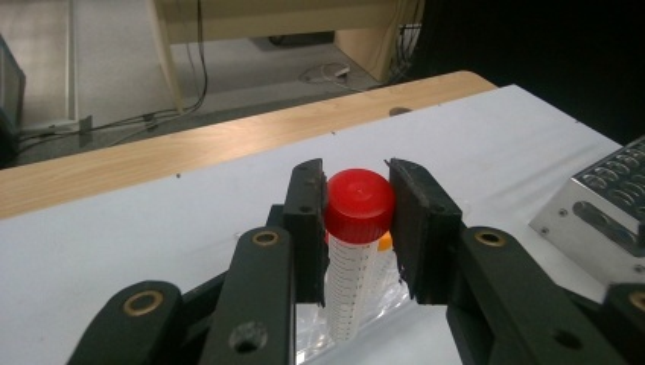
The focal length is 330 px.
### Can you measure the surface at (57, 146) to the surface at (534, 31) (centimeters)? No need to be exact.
roughly 182 cm

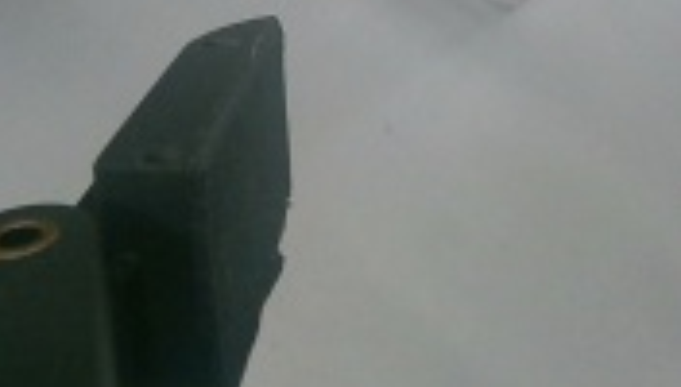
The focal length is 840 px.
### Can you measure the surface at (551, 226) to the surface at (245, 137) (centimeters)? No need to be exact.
roughly 13 cm

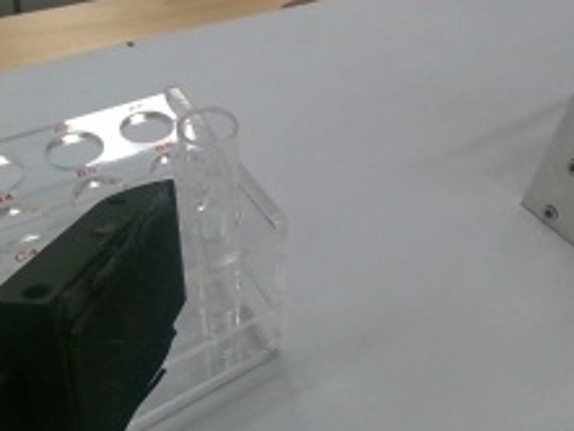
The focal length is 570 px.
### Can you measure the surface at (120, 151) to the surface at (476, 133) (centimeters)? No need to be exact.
roughly 21 cm

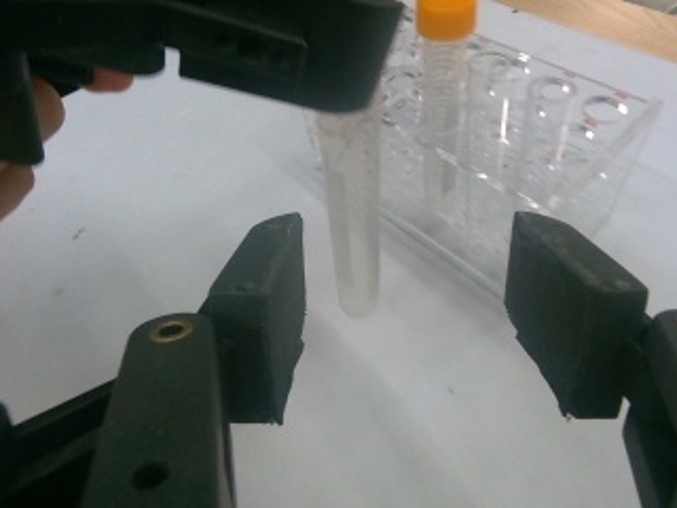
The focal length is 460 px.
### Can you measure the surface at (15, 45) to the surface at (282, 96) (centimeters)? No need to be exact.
roughly 4 cm

